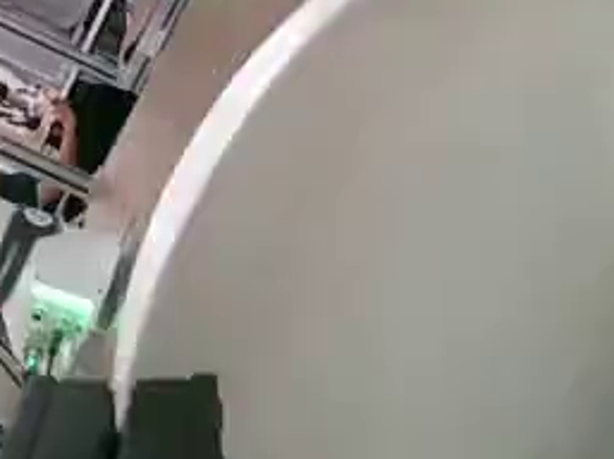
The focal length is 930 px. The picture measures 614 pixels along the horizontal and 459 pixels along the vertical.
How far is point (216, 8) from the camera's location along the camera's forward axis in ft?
4.411

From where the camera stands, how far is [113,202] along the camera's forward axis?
1469 mm

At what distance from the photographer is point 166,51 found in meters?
1.674

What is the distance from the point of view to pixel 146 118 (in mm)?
1529

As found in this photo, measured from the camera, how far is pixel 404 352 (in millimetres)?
201

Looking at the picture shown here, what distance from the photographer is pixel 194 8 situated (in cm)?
157.6

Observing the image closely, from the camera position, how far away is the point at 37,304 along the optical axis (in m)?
1.071

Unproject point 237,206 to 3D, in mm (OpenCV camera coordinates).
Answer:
(-12, -4, 157)

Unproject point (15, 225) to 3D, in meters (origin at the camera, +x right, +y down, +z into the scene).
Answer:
(-0.350, -0.003, 1.082)

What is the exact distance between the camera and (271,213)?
164 millimetres

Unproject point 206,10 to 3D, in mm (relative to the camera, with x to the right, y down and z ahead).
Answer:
(-159, -347, 1438)

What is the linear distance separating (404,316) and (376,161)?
3.8 centimetres

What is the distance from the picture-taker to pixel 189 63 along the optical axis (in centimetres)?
136.4
